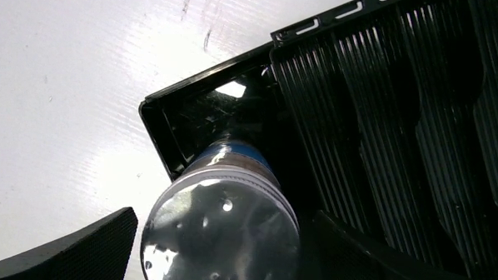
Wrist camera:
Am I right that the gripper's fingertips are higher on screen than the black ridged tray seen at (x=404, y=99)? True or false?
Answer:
false
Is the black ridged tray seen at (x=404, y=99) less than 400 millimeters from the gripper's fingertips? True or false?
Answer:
true
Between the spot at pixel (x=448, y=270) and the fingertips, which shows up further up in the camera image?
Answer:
the fingertips
